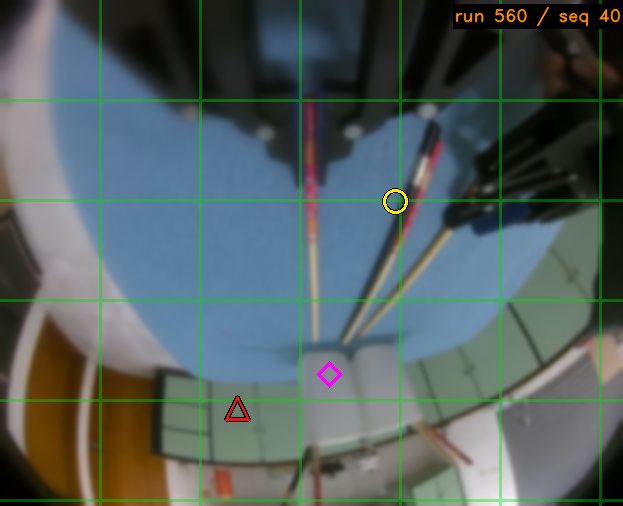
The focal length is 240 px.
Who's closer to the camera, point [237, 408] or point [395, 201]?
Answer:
point [395, 201]
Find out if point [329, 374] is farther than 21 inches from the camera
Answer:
no
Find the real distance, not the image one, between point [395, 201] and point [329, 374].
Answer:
8.8 inches
